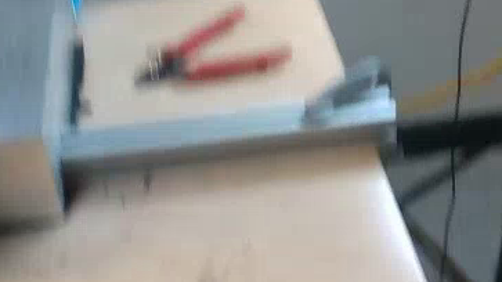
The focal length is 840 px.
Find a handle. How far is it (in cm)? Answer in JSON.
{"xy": [260, 62], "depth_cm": 71.7}
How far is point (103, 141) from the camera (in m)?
0.61
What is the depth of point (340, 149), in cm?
62.6
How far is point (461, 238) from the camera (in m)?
1.60
